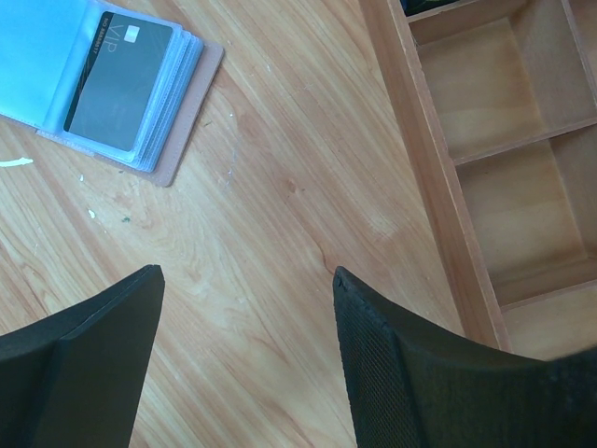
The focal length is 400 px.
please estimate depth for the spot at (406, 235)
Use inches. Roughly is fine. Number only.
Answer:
11
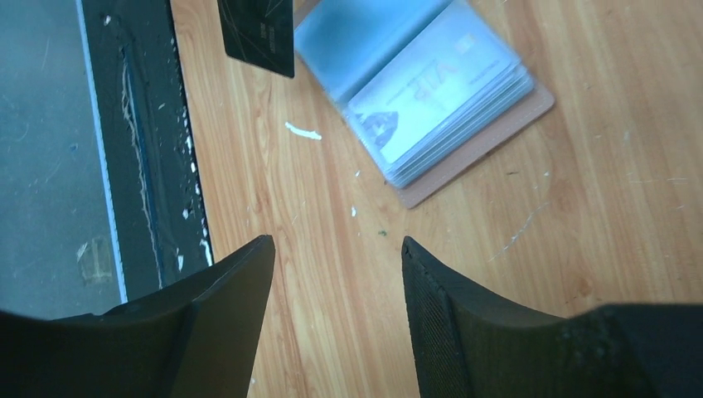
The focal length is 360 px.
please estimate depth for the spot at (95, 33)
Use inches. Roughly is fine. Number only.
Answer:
14
